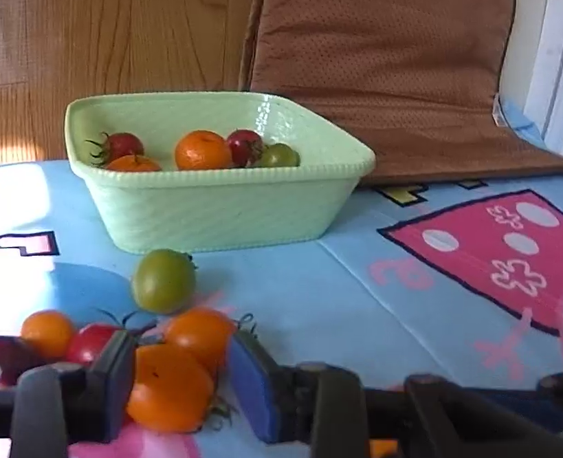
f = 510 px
depth reading for the spot at pixel 56,234: 274 millimetres.
the spot at pixel 149,95 vs the spot at pixel 154,399 nearer: The spot at pixel 154,399.
depth reading for the spot at pixel 463,155: 467 millimetres.
camera range to the spot at pixel 489,337: 248 millimetres.
farther-by the spot at pixel 405,270 vs the spot at pixel 91,281: 51 millimetres.
